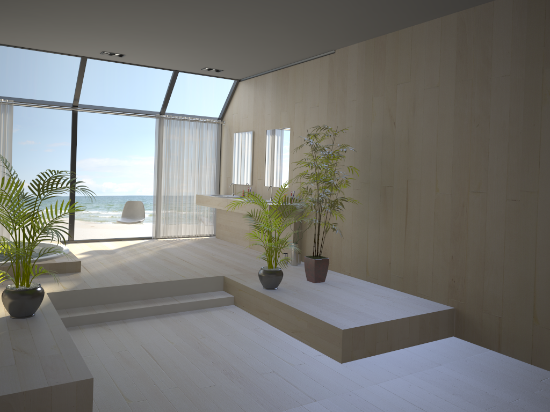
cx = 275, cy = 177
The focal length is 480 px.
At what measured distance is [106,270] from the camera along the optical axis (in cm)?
548

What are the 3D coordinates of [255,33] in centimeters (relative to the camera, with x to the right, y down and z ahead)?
(-21, -162, 535)

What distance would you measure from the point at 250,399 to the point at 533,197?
8.76 ft

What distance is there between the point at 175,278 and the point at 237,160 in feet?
10.6

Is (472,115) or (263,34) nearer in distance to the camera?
(472,115)

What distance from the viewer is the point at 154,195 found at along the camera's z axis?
7.92m

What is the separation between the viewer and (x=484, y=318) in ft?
13.6

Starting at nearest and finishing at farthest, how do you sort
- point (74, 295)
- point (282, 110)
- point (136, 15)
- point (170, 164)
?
point (74, 295) → point (136, 15) → point (282, 110) → point (170, 164)

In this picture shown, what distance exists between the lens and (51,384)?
2585 millimetres

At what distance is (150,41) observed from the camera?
5837mm

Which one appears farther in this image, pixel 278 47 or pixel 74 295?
pixel 278 47

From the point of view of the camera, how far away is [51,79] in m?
16.5

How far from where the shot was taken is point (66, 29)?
5427 mm

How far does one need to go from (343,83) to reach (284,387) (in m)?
3.72

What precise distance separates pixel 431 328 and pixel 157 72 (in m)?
15.8

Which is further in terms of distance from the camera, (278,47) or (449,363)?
(278,47)

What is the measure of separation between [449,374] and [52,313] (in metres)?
3.13

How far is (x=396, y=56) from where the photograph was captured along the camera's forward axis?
5.08m

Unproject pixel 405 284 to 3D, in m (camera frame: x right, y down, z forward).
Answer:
(1.35, 1.10, 4.90)

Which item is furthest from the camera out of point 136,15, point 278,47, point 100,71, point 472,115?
point 100,71

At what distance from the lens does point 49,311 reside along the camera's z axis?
3.87m

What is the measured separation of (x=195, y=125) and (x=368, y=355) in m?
5.45

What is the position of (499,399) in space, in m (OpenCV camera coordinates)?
(1.49, 1.48, 3.16)
